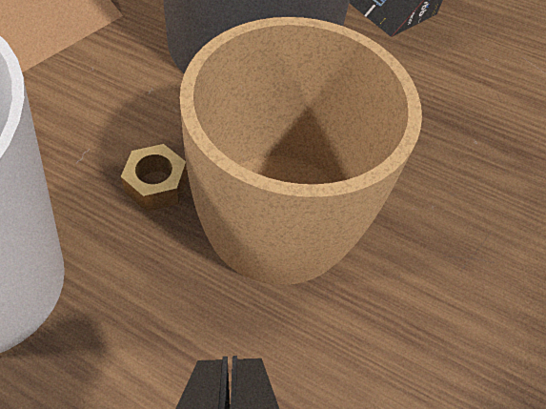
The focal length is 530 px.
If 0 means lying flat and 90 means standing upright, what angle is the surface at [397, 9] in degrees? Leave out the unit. 43
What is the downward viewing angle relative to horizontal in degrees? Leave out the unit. 58
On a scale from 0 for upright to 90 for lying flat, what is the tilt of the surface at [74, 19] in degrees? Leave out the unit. 65
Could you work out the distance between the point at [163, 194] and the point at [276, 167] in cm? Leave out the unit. 5.6
